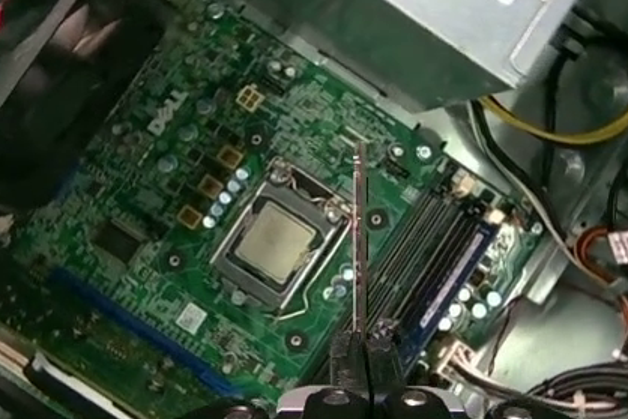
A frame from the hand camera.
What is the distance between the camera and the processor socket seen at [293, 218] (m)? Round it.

0.30 m.

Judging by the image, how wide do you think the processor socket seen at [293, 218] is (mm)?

The processor socket seen at [293, 218]: about 47 mm.

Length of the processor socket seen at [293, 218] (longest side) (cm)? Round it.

I'd put the processor socket seen at [293, 218] at 7 cm.

